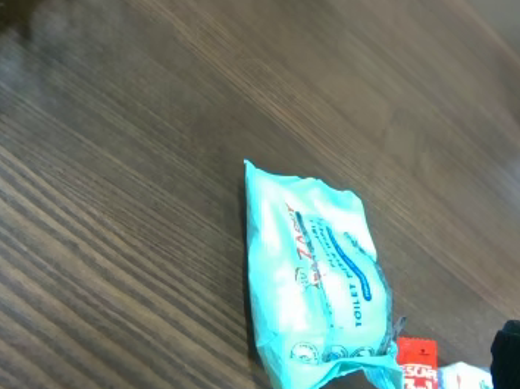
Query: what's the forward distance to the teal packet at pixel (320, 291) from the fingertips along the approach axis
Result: 0.096m
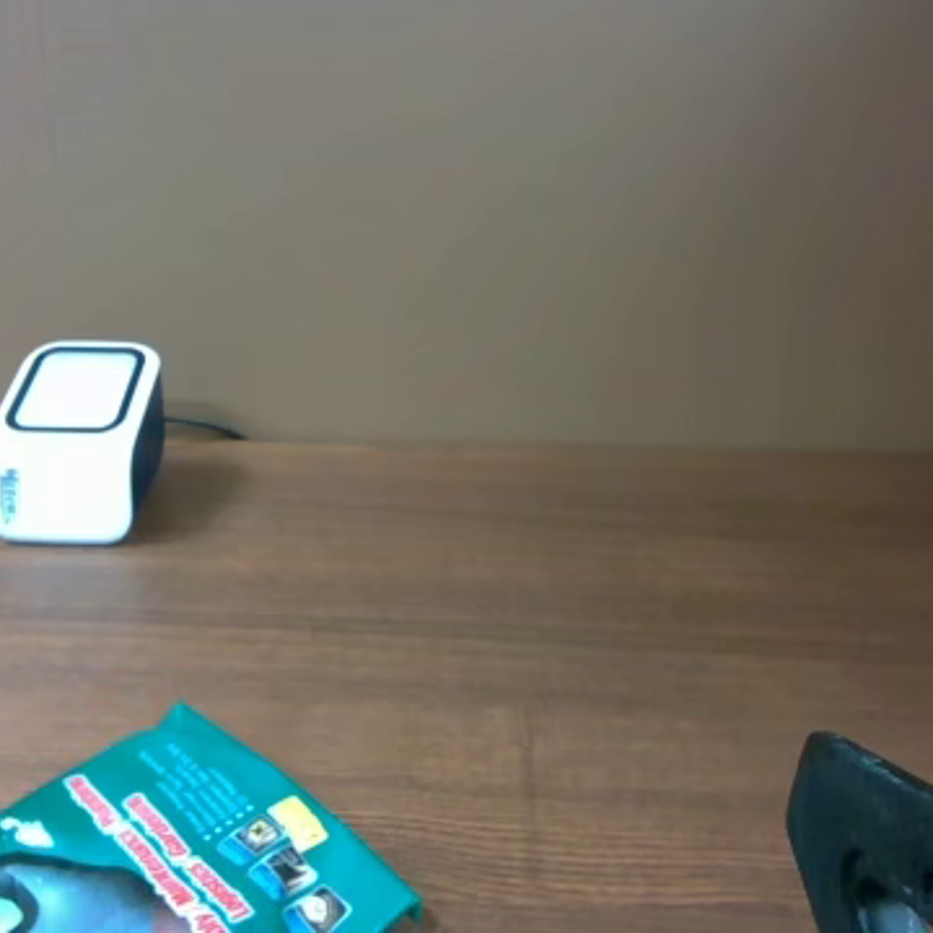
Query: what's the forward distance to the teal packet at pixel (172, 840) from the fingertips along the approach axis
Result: 0.131m
